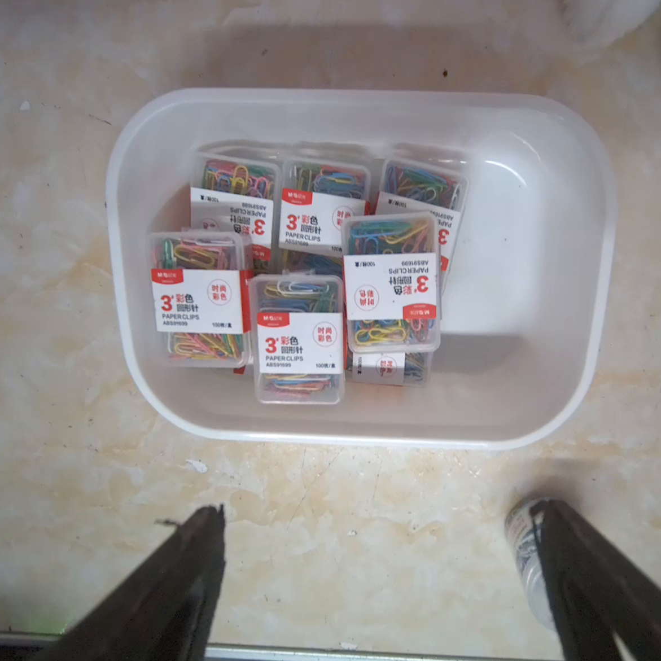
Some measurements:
Measured from the fingertips, the top case at [393, 280] is one hundred twenty-nine millimetres away.
From the fingertips, the distance to the paper clips at [299, 338] comes to one hundred twenty-eight millimetres.
Relative to the jaws and in their own frame, the storage box at [589, 261] is one hundred eight millimetres to the right, twenty-five millimetres up and one hundred twenty-seven millimetres forward.
